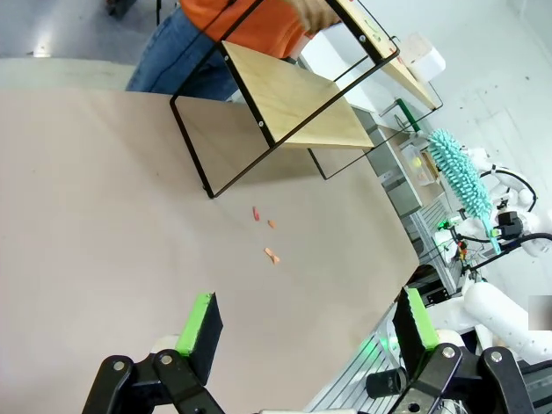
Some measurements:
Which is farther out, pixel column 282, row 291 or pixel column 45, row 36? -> Pixel column 45, row 36 is farther.
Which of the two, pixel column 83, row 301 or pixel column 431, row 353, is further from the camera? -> Pixel column 83, row 301.
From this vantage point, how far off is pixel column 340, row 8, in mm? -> 328 mm, roughly.
